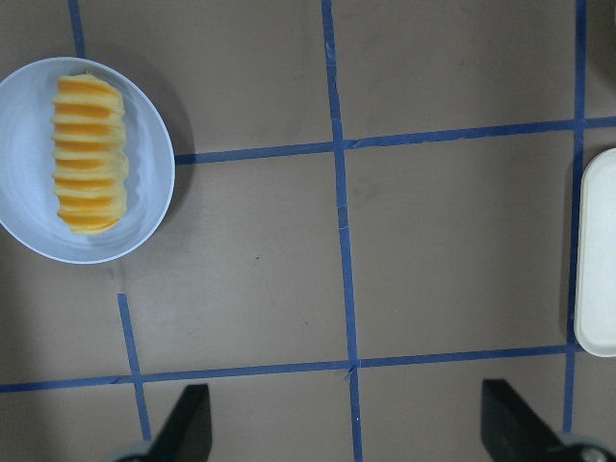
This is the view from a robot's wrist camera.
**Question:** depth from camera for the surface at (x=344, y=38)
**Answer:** 42.8 centimetres.

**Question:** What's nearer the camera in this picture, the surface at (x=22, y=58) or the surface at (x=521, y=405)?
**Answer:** The surface at (x=521, y=405).

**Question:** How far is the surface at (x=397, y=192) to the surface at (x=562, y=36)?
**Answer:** 21.2 centimetres.

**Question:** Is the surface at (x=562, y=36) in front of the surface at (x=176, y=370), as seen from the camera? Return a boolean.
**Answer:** True

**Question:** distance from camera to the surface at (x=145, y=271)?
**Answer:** 48.1 centimetres.

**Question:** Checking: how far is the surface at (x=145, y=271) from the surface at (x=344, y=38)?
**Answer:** 31.4 centimetres.

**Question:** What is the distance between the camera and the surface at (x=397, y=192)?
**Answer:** 45.8 centimetres.

